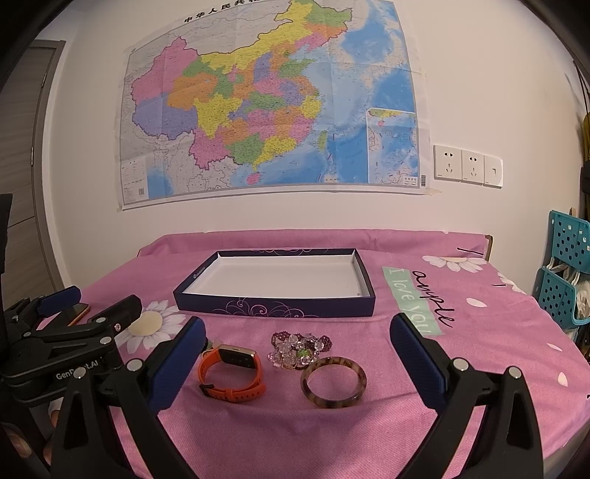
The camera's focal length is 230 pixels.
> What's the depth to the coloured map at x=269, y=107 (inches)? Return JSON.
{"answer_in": 18.0}
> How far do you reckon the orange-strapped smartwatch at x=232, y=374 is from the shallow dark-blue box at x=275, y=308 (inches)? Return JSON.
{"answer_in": 4.5}
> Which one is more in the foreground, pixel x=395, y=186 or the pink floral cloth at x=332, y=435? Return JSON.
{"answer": "pink floral cloth at x=332, y=435"}
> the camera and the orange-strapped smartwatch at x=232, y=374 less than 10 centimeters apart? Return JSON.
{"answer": false}
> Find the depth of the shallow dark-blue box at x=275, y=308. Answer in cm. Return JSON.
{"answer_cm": 29.9}
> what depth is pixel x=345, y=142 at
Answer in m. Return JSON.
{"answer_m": 0.474}
